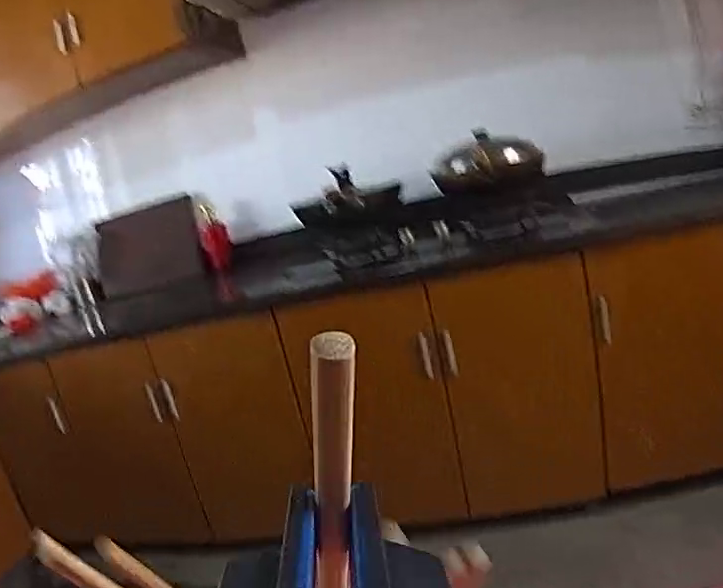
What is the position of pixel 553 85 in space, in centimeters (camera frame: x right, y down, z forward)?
(59.2, -64.8, 176.1)

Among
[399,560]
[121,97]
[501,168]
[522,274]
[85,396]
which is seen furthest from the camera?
[121,97]

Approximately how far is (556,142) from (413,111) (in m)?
0.452

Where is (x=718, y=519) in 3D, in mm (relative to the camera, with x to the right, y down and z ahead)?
(908, 542, 1285)

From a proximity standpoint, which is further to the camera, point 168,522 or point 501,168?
point 168,522

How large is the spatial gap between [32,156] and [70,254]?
18.59 inches

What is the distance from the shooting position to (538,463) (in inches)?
57.76

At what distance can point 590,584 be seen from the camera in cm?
122.6

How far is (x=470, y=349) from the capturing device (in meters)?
1.422

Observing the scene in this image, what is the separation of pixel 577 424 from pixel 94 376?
130.6cm

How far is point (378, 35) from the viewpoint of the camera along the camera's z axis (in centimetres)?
181.8

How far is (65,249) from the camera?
2.055m

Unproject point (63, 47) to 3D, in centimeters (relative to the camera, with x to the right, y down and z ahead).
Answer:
(-89.2, -77.2, 161.7)

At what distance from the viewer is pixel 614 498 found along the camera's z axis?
4.968ft

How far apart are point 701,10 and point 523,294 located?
1.198 meters

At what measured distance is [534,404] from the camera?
1.430 m

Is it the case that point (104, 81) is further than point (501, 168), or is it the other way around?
point (104, 81)

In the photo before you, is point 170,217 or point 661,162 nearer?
point 661,162

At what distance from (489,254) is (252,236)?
0.934 meters

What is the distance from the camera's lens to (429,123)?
1.854 m

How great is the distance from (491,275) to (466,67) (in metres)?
0.781

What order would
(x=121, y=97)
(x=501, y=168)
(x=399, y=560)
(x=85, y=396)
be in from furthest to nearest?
1. (x=121, y=97)
2. (x=85, y=396)
3. (x=501, y=168)
4. (x=399, y=560)

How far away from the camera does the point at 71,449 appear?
1699mm
